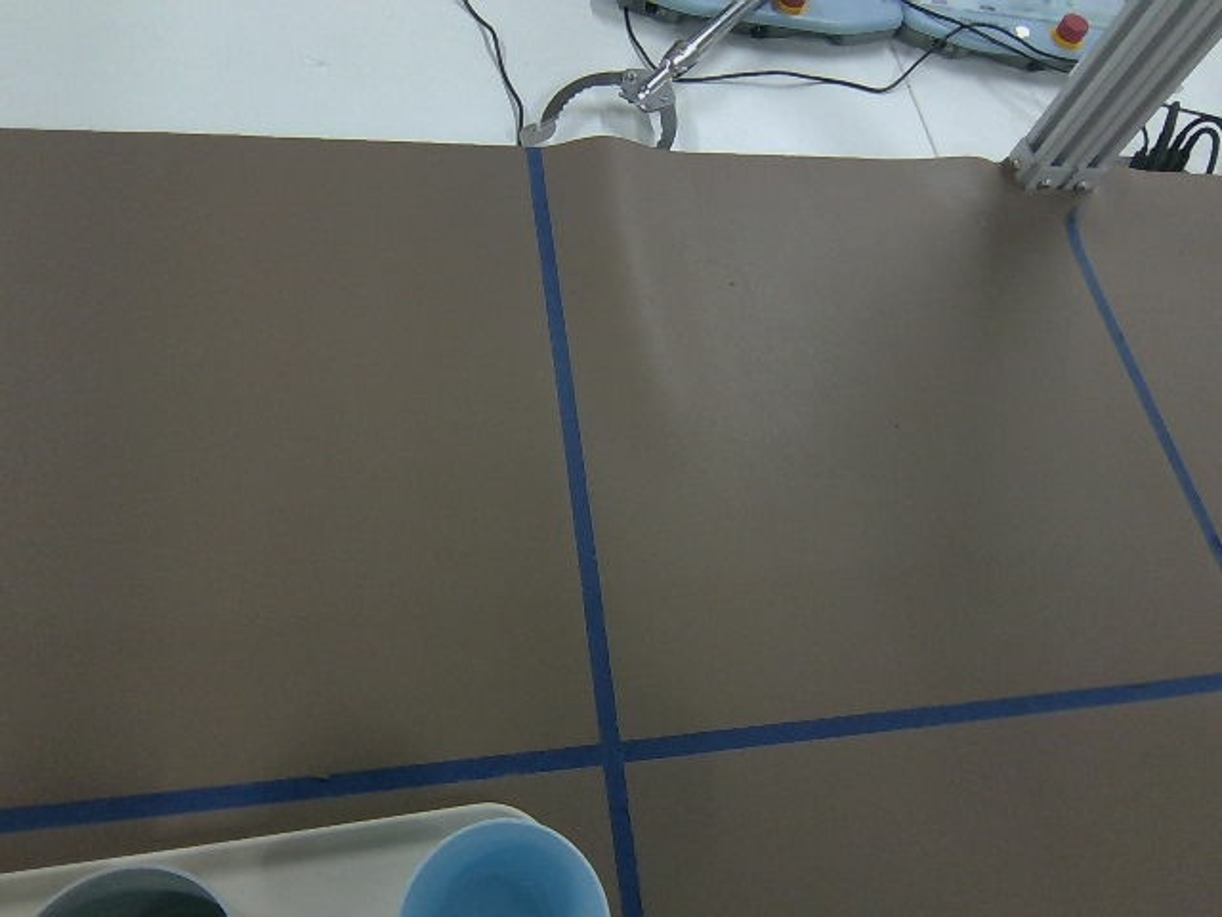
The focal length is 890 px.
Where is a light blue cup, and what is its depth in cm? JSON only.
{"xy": [503, 868], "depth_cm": 36.8}
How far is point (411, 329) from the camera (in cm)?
52.0
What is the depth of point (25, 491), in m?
0.44
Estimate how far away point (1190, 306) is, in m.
0.65
